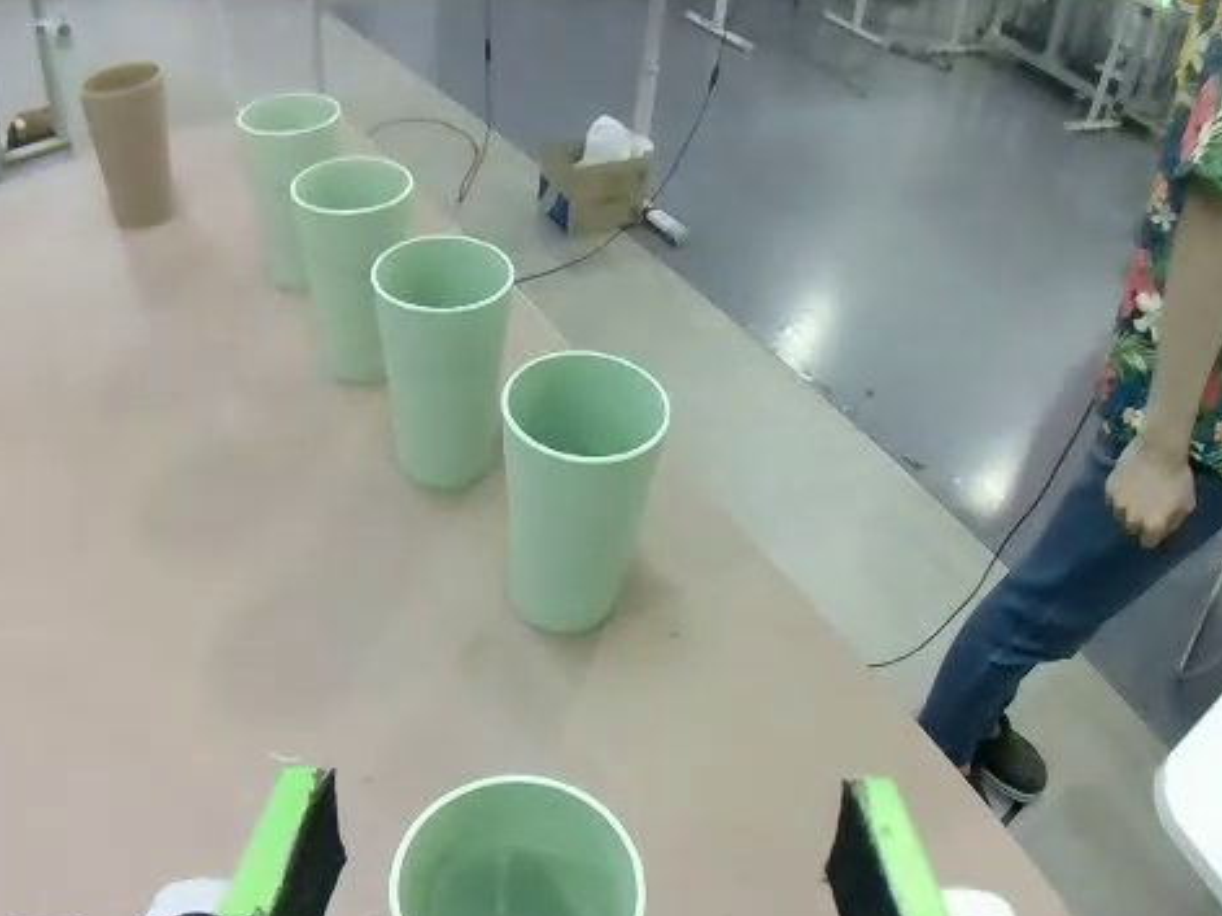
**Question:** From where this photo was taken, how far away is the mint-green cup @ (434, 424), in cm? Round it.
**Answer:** Around 61 cm.

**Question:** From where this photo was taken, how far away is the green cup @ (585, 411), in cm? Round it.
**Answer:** Around 53 cm.

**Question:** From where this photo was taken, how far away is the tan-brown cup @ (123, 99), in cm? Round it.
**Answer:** Around 78 cm.

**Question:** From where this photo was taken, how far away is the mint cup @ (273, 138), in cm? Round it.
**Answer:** Around 69 cm.

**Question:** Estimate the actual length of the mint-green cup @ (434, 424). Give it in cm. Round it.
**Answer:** About 18 cm, I think.

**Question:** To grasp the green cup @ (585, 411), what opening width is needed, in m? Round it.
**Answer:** Roughly 0.07 m.

